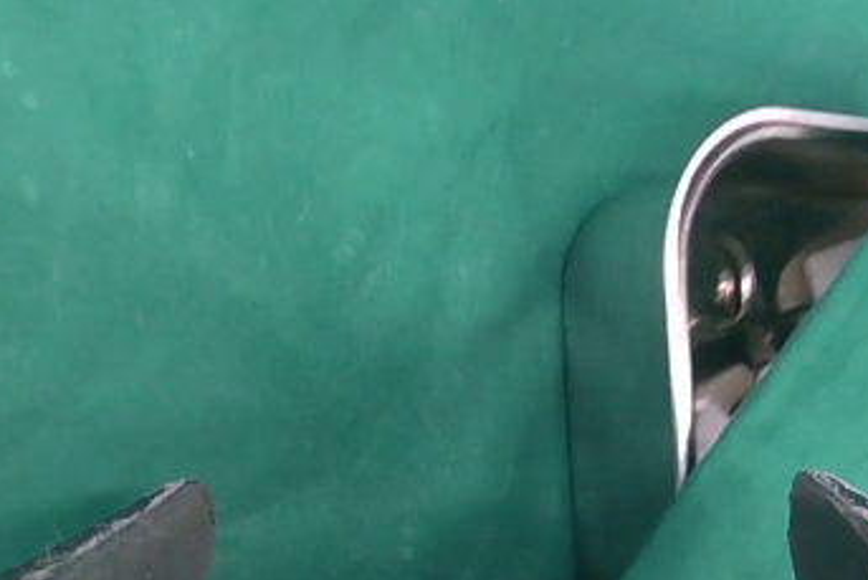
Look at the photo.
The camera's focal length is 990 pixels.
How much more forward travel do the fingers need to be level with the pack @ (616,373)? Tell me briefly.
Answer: The approach depth from the fingertips to the pack @ (616,373) is about 40 millimeters.
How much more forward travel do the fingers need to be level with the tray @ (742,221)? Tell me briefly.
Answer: The approach depth from the fingertips to the tray @ (742,221) is about 83 millimeters.
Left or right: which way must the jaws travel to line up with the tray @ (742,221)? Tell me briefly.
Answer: To center on the tray @ (742,221), the arm must translate right.
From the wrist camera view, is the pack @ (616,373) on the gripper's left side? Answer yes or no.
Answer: No.
